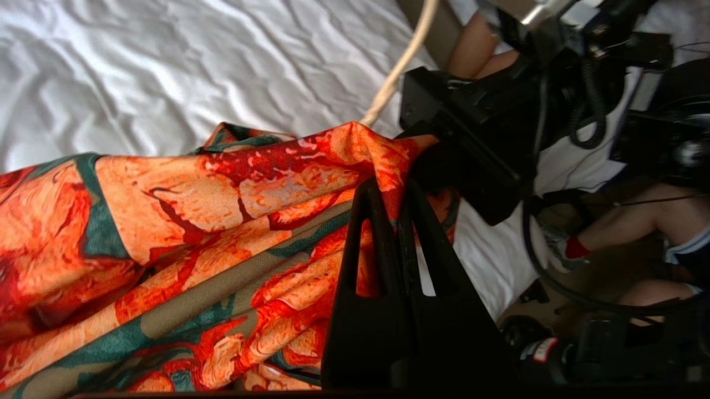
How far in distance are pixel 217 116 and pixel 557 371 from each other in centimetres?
53.7

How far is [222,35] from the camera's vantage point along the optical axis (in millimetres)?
526

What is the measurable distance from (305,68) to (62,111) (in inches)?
12.70

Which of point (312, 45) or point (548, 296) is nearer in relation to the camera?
point (312, 45)

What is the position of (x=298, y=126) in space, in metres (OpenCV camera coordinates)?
(-0.081, -0.115, 0.531)

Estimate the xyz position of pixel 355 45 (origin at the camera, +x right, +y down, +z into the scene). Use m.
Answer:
(0.003, -0.277, 0.627)

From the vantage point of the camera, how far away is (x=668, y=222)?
108.0 centimetres

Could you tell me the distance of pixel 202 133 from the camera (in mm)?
472

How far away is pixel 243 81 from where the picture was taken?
0.516 metres

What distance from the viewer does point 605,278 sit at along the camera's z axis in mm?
1563

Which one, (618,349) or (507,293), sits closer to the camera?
(618,349)

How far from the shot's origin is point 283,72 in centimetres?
55.0

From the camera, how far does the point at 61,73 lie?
42.4 centimetres

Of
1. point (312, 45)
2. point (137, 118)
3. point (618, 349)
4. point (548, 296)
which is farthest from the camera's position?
point (548, 296)

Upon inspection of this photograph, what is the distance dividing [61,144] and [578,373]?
63.2 centimetres

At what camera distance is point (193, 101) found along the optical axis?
1.567 ft

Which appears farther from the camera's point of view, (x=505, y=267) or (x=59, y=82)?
(x=505, y=267)

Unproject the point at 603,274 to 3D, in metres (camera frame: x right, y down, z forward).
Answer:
(1.099, 0.309, 1.566)

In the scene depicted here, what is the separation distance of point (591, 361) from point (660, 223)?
3.291ft

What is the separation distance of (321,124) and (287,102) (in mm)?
61

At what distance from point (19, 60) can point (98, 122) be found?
10.5cm

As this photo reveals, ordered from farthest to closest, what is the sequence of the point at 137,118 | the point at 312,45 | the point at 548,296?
the point at 548,296, the point at 312,45, the point at 137,118

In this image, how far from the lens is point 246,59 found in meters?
0.529
